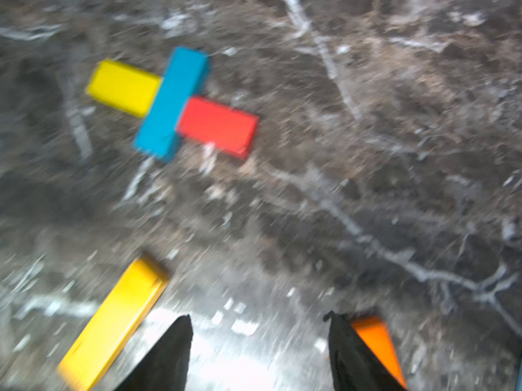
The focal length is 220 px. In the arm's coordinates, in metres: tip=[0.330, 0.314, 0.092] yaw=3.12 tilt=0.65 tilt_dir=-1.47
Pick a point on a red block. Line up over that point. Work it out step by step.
Red block: pixel (215, 124)
Spot straight below the gripper: (267, 290)
Gap right in the picture ≈ -0.041 m
Gap up in the picture ≈ 0.122 m
Picture right, in the arm's axes = (cos(yaw), sin(yaw)) = (cos(3.12), sin(3.12)) = (-1.000, 0.022)
Picture up, in the arm's axes = (-sin(yaw), cos(yaw)) = (-0.022, -1.000)
Move = gap right * picture right + gap up * picture up = -0.041 * (-1.000, 0.022) + 0.122 * (-0.022, -1.000) = (0.038, -0.123) m
New position = tip + move = (0.330, 0.314) + (0.038, -0.123) = (0.368, 0.191) m
Distance to move = sqrt(0.038^2 + (-0.123)^2) = 0.129 m
Lined up already (within 0.02 m)? 0.129 >= 0.02, so no
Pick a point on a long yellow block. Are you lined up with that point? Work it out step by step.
Long yellow block: pixel (88, 359)
Spot straight below the gripper: (267, 290)
Gap right in the picture ≈ -0.131 m
Gap up in the picture ≈ -0.046 m
Picture right, in the arm's axes = (cos(yaw), sin(yaw)) = (cos(3.12), sin(3.12)) = (-1.000, 0.022)
Picture up, in the arm's axes = (-sin(yaw), cos(yaw)) = (-0.022, -1.000)
Move = gap right * picture right + gap up * picture up = -0.131 * (-1.000, 0.022) + (-0.046) * (-0.022, -1.000) = (0.132, 0.043) m
New position = tip + move = (0.330, 0.314) + (0.132, 0.043) = (0.462, 0.357) m
Distance to move = sqrt(0.132^2 + 0.043^2) = 0.139 m
Lined up (within 0.02 m)? 0.139 >= 0.02, so no
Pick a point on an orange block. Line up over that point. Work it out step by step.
Orange block: pixel (371, 329)
Spot straight below the gripper: (267, 290)
Gap right in the picture ≈ 0.071 m
Gap up in the picture ≈ -0.019 m
Picture right, in the arm's axes = (cos(yaw), sin(yaw)) = (cos(3.12), sin(3.12)) = (-1.000, 0.022)
Picture up, in the arm's axes = (-sin(yaw), cos(yaw)) = (-0.022, -1.000)
Move = gap right * picture right + gap up * picture up = 0.071 * (-1.000, 0.022) + (-0.019) * (-0.022, -1.000) = (-0.071, 0.021) m
New position = tip + move = (0.330, 0.314) + (-0.071, 0.021) = (0.259, 0.335) m
Distance to move = sqrt((-0.071)^2 + 0.021^2) = 0.074 m
Lined up already (within 0.02 m)? 0.074 >= 0.02, so no
